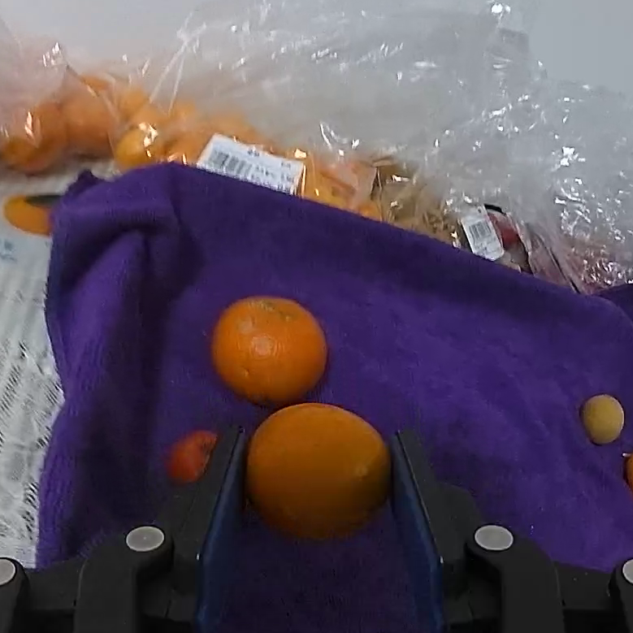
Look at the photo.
To slide the small red fruit near column 188, row 457 toward the centre of the photo, which side of it should I push, right or left?
A. left
B. right
A
In the camera view, does sliding the small red fruit near column 188, row 457 away from the smooth orange near column 316, row 473 mean moving it right or left?
A. left
B. right
A
